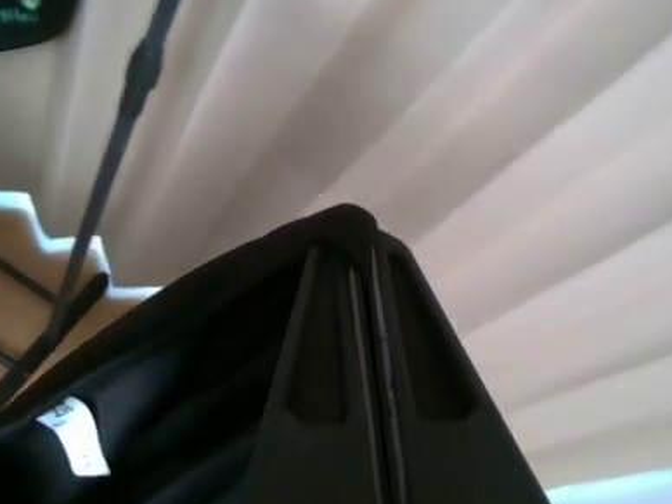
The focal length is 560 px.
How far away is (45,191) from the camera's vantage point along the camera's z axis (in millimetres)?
1181

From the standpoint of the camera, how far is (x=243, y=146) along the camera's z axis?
94.6 cm

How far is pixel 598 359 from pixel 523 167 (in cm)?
36.6

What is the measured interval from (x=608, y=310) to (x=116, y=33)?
0.830m

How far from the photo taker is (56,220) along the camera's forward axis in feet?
4.042

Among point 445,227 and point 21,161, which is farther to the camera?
point 21,161

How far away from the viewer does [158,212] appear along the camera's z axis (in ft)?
3.512

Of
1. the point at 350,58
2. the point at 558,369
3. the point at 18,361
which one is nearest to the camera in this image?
the point at 350,58

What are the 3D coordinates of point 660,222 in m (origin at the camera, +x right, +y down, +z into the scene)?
(0.398, -0.036, 0.708)

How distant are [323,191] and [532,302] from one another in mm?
363

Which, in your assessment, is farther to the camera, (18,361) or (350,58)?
(18,361)

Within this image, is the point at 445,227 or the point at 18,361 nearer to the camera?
the point at 445,227

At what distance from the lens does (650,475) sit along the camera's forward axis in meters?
1.010

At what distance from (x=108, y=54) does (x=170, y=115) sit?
4.99 inches

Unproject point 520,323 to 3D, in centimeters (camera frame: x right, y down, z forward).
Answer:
(29.5, 11.5, 91.8)

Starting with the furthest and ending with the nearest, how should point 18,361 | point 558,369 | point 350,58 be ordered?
point 18,361 → point 558,369 → point 350,58

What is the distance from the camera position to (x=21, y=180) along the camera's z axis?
1.251 m

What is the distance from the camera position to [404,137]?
0.766 metres

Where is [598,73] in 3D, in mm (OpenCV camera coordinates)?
(282, -192, 626)

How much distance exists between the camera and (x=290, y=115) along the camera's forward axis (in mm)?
893

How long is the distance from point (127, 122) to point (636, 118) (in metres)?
0.567

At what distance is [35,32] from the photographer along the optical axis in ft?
2.555

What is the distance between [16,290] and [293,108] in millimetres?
783
